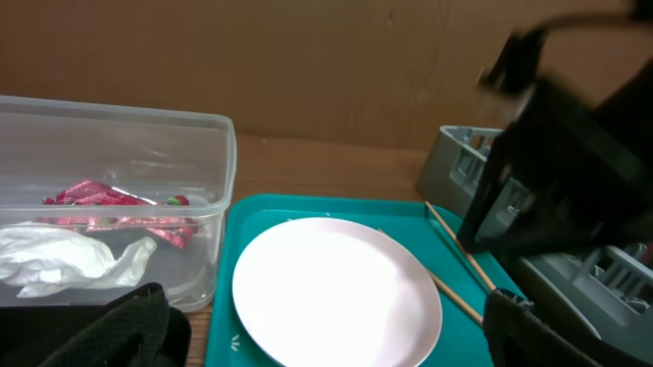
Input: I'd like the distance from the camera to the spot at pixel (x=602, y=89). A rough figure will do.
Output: 27 inches
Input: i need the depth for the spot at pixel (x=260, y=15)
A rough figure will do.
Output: 20 inches
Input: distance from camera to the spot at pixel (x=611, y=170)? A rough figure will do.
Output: 6 inches
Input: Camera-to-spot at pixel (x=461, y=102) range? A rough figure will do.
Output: 25 inches
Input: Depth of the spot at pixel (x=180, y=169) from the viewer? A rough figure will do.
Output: 15 inches
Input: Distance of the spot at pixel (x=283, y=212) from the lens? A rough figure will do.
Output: 16 inches
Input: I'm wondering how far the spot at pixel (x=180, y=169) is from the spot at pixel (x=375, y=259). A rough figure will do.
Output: 10 inches
